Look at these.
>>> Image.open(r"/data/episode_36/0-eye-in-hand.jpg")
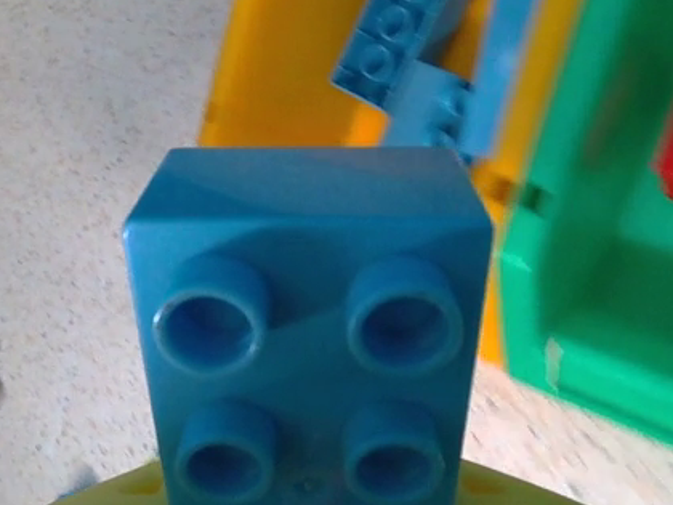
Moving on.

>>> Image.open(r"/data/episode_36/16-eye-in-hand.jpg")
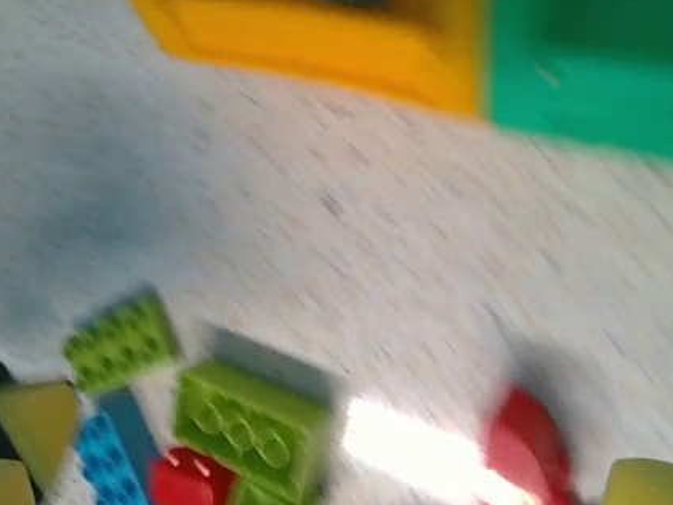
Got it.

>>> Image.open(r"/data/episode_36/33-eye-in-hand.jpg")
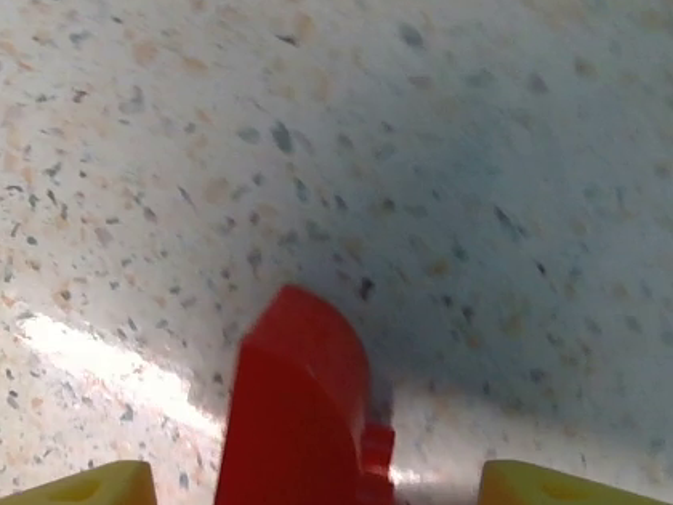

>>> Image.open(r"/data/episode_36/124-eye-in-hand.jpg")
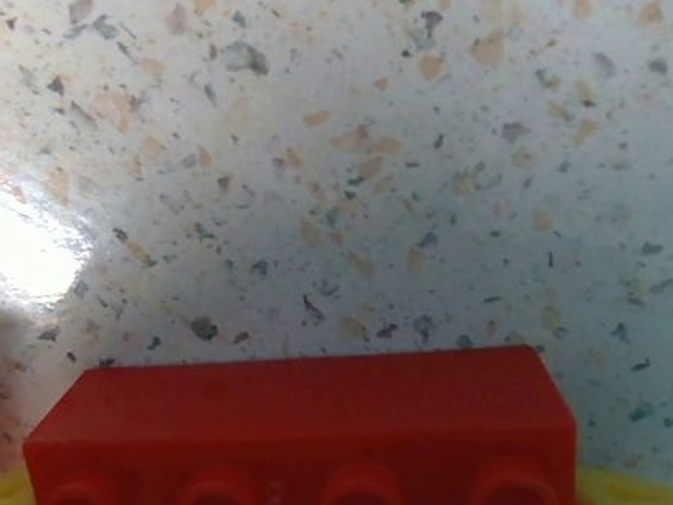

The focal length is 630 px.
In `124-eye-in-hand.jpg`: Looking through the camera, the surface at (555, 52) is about 74mm away.
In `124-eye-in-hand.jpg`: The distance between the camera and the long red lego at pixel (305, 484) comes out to 71mm.
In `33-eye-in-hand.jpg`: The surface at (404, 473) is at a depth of 116mm.
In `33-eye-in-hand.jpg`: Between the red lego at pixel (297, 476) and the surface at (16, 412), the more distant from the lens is the surface at (16, 412).
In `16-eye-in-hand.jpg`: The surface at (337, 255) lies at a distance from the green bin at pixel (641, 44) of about 121mm.
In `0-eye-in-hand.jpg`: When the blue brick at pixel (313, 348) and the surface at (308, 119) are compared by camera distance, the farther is the surface at (308, 119).
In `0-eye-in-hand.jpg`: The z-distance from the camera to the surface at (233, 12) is 225mm.
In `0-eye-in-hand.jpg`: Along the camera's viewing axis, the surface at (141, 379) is 364mm out.
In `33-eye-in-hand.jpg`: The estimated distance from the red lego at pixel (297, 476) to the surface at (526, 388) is 47mm.
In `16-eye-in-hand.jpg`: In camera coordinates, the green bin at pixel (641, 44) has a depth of 182mm.
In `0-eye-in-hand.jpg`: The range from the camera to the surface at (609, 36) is 149mm.
